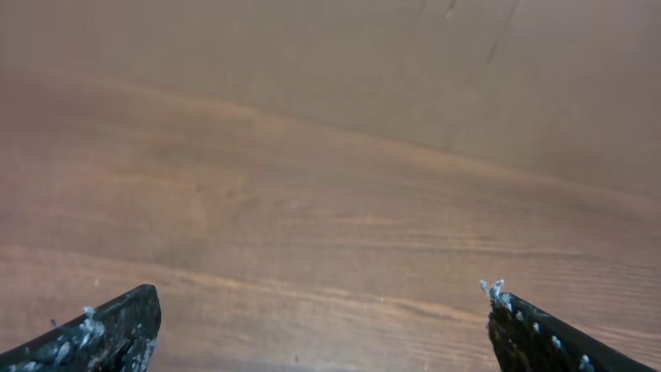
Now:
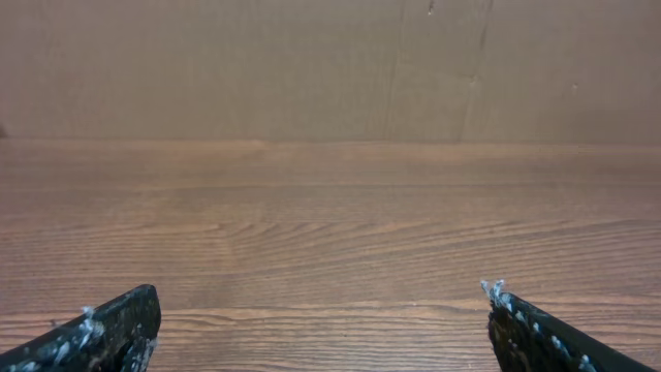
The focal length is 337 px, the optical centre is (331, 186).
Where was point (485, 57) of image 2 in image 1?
[489, 74]
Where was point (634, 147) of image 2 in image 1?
[602, 189]
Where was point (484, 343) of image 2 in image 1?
[442, 348]
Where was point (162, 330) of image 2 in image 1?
[121, 283]
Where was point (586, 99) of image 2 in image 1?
[570, 135]
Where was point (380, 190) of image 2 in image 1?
[364, 183]
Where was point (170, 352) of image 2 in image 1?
hidden
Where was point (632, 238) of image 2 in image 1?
[587, 272]
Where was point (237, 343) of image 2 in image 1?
[199, 309]
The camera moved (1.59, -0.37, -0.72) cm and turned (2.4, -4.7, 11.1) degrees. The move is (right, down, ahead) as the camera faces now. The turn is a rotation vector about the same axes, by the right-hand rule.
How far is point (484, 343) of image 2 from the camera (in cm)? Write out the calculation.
Same point in image 1: (442, 348)
Lens distortion: small
With the camera's turn undone = (442, 348) rotated by (-2.4, 4.7, -11.1) degrees = (509, 343)
Shift in x = 509 - 484 = 25 px
Pixels from centre = 509 - 331 = 178 px
Depth = (focal length · move right - pixels from centre · move ahead) / shift = (337 · 1.59 - 178 · (-0.72)) / 25 = (535.83 - (-128.16)) / 25 = 663.99 / 25 = 26.6 cm
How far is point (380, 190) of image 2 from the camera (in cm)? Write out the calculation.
Same point in image 1: (364, 183)
Lens distortion: small
With the camera's turn undone = (364, 183) rotated by (-2.4, 4.7, -11.1) degrees = (392, 188)
Shift in x = 392 - 380 = 12 px
Pixels from centre = 392 - 331 = 61 px
Depth = (focal length · move right - pixels from centre · move ahead) / shift = (337 · 1.59 - 61 · (-0.72)) / 12 = (535.83 - (-43.92)) / 12 = 579.75 / 12 = 48.3 cm
